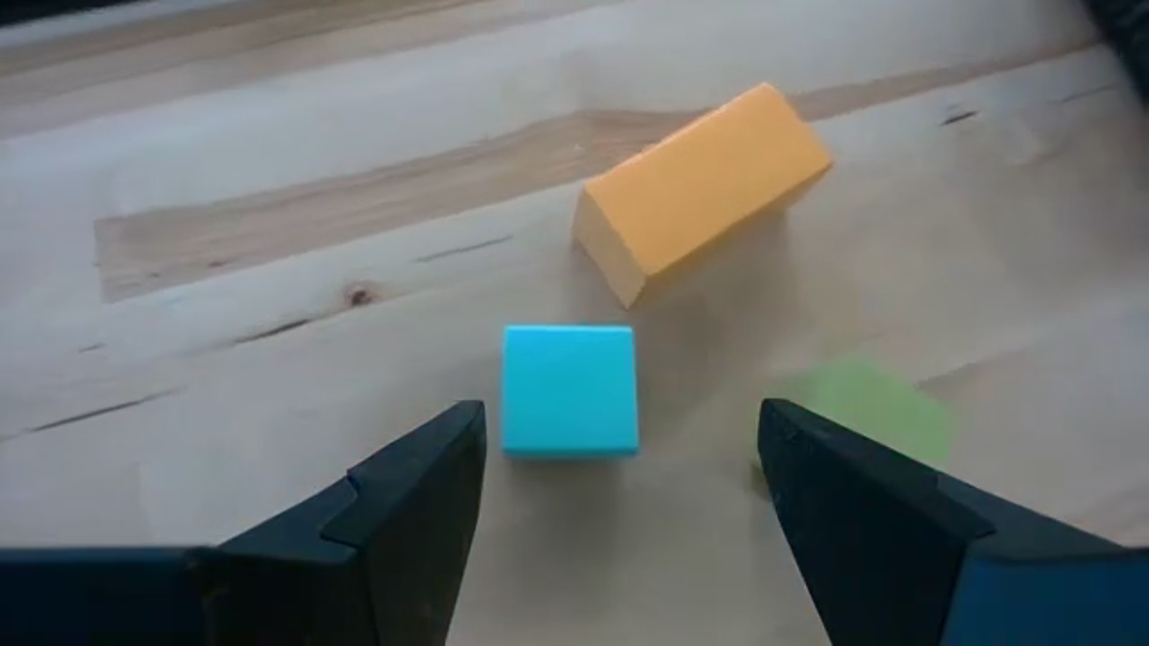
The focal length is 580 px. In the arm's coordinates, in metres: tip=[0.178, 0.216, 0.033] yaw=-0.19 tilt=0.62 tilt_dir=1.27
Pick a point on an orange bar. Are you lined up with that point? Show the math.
Orange bar: at (706, 185)
Going straight down, the gripper lands at: (618, 439)
Offset right in the image: about 0.024 m
Offset up in the image: about 0.063 m
Image right, in the arm's axes = (cos(yaw), sin(yaw)) = (cos(-0.19), sin(-0.19)) = (0.982, -0.189)
Image up, in the arm's axes = (-sin(yaw), cos(yaw)) = (0.189, 0.982)
Move = offset right * image right + offset up * image up = 0.024 * (0.982, -0.189) + 0.063 * (0.189, 0.982) = (0.035, 0.057) m
New position = tip + move = (0.178, 0.216) + (0.035, 0.057) = (0.213, 0.273) m
Length of the move = sqrt(0.035^2 + 0.057^2) = 0.067 m
Lined up (within 0.02 m)? 0.067 >= 0.02, so no
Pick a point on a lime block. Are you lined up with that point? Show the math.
Lime block: at (877, 411)
Going straight down, the gripper lands at: (618, 439)
Offset right in the image: about 0.062 m
Offset up in the image: about 0.007 m
Image right, in the arm's axes = (cos(yaw), sin(yaw)) = (cos(-0.19), sin(-0.19)) = (0.982, -0.189)
Image up, in the arm's axes = (-sin(yaw), cos(yaw)) = (0.189, 0.982)
Move = offset right * image right + offset up * image up = 0.062 * (0.982, -0.189) + 0.007 * (0.189, 0.982) = (0.062, -0.005) m
New position = tip + move = (0.178, 0.216) + (0.062, -0.005) = (0.240, 0.211) m
Length of the move = sqrt(0.062^2 + (-0.005)^2) = 0.062 m
Lined up (within 0.02 m)? 0.062 >= 0.02, so no
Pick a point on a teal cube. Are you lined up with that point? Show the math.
Teal cube: at (570, 388)
Going straight down, the gripper lands at: (618, 439)
Offset right in the image: about -0.010 m
Offset up in the image: about 0.011 m
Image right, in the arm's axes = (cos(yaw), sin(yaw)) = (cos(-0.19), sin(-0.19)) = (0.982, -0.189)
Image up, in the arm's axes = (-sin(yaw), cos(yaw)) = (0.189, 0.982)
Move = offset right * image right + offset up * image up = -0.010 * (0.982, -0.189) + 0.011 * (0.189, 0.982) = (-0.008, 0.013) m
New position = tip + move = (0.178, 0.216) + (-0.008, 0.013) = (0.170, 0.229) m
Length of the move = sqrt((-0.008)^2 + 0.013^2) = 0.015 m
Lined up (within 0.02 m)? 0.015 < 0.02, so yes
